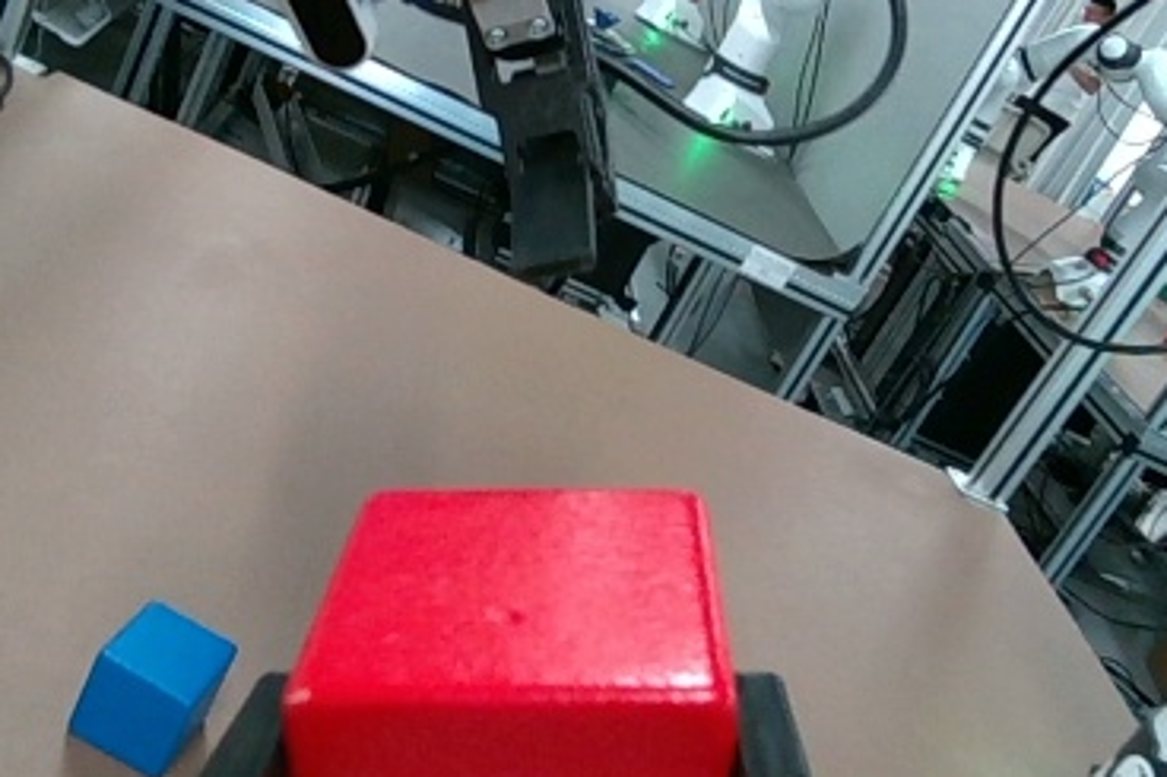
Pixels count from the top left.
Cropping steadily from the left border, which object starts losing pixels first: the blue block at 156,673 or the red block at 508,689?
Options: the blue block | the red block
the blue block

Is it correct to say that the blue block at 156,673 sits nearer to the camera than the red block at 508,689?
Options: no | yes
no

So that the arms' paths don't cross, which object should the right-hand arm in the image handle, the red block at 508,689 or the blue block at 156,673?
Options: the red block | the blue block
the red block

